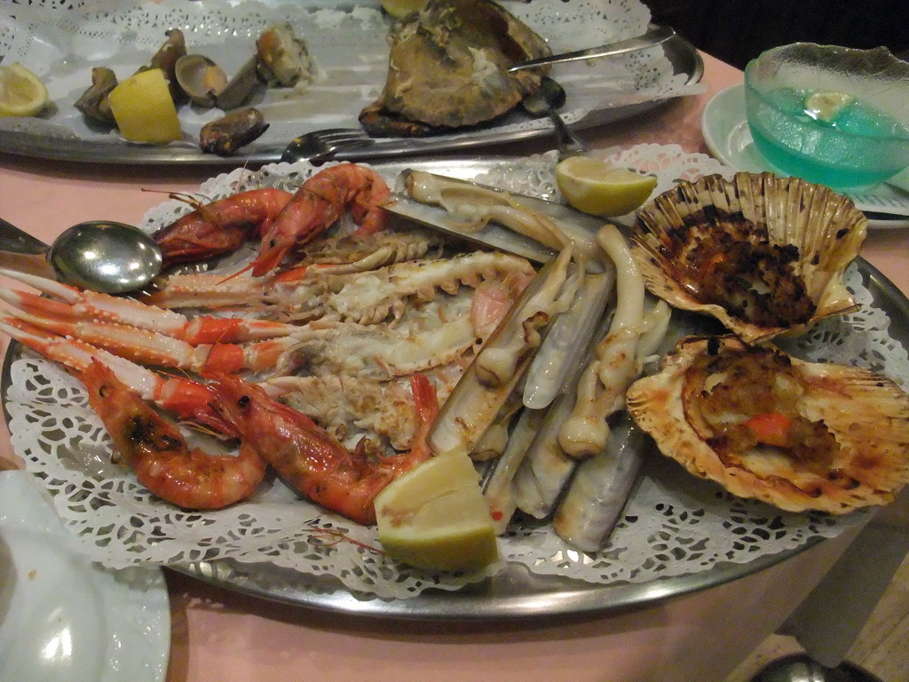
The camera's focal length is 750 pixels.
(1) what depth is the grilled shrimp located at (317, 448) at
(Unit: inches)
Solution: roughly 13.9 inches
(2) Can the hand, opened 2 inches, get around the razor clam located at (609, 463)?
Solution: yes
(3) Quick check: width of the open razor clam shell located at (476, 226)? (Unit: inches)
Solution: roughly 1.3 inches
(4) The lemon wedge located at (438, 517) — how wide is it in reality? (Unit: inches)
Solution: roughly 2.0 inches
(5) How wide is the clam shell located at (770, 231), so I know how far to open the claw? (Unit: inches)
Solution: roughly 4.8 inches
